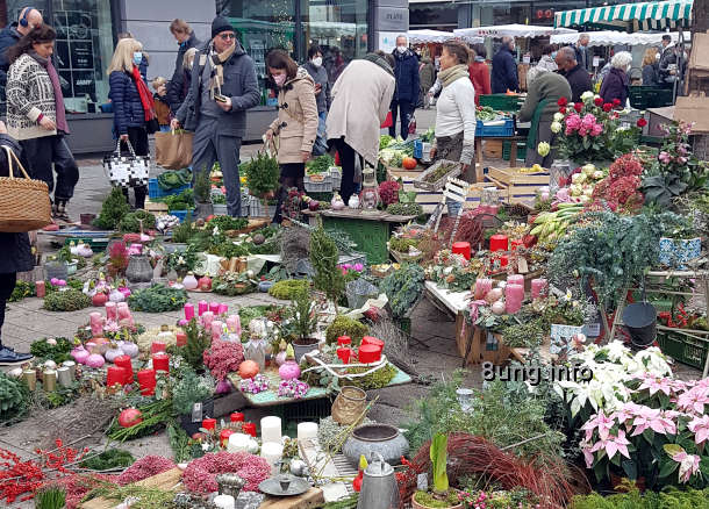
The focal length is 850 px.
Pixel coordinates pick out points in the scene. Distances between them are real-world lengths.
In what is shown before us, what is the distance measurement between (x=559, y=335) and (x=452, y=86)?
4.11 meters

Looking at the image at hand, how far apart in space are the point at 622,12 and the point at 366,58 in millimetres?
10897

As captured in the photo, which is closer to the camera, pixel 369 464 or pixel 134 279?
pixel 369 464

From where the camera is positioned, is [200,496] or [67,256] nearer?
[200,496]

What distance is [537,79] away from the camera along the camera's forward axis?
10844 mm

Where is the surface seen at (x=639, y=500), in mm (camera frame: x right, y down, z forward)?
(1195, 1030, 3564)

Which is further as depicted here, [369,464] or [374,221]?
[374,221]

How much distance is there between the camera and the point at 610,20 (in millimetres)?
19125

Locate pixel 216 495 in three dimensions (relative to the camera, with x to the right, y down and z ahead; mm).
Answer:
(-630, 1103, 3891)

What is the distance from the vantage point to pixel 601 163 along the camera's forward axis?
7742 millimetres

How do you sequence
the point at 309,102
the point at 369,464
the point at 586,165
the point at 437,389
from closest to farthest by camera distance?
the point at 369,464, the point at 437,389, the point at 586,165, the point at 309,102

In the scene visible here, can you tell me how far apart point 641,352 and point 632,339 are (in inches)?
20.9

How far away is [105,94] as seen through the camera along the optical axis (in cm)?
1545

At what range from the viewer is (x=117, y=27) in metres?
15.2

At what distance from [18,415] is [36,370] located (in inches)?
16.2

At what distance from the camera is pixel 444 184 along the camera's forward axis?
8.42 metres

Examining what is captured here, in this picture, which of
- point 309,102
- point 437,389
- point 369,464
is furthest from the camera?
point 309,102

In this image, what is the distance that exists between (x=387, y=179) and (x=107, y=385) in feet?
18.7

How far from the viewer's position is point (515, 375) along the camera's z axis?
456 cm

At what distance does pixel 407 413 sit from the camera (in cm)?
525

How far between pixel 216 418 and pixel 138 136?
264 inches

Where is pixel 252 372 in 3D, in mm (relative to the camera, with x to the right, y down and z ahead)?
(-610, 708, 5105)

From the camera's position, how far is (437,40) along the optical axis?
2698cm
